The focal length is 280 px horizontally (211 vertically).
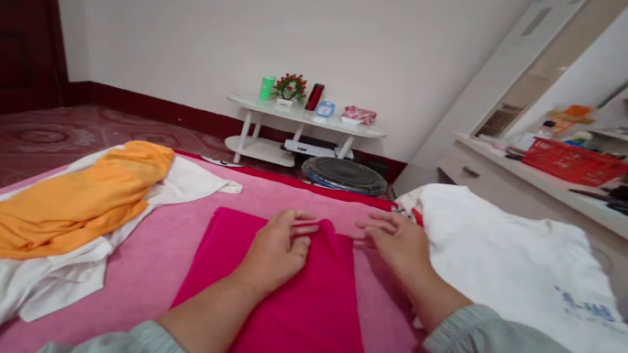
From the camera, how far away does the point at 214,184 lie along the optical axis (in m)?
0.499

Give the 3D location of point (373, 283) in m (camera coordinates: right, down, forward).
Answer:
(0.077, 0.191, 0.383)

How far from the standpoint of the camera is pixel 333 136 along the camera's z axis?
87.64 inches

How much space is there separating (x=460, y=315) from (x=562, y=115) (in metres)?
1.411

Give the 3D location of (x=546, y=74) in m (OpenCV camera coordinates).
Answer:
(0.925, -0.540, 1.293)

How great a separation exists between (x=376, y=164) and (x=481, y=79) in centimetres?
89.3

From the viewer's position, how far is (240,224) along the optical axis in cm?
36.0

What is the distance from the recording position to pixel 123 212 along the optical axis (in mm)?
337

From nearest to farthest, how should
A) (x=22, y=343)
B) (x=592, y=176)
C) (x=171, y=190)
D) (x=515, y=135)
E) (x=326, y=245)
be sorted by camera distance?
(x=22, y=343) → (x=326, y=245) → (x=171, y=190) → (x=592, y=176) → (x=515, y=135)

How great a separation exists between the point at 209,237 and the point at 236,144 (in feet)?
5.257

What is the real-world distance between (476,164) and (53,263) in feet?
3.931

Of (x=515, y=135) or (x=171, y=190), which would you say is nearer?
(x=171, y=190)

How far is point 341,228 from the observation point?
17.46 inches

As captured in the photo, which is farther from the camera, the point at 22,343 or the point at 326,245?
the point at 326,245

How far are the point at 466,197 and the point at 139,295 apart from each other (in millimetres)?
515

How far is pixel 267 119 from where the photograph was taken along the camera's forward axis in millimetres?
2044

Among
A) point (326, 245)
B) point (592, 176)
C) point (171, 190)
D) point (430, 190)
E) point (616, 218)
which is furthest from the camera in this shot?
point (592, 176)

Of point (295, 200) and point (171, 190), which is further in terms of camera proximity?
point (295, 200)

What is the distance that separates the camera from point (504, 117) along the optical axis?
1349 mm

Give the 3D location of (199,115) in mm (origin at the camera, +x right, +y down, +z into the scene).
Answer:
(-972, -680, 2305)

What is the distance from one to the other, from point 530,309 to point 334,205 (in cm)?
32.1

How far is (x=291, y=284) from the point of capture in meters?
0.305

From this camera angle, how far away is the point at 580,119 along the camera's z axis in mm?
1225
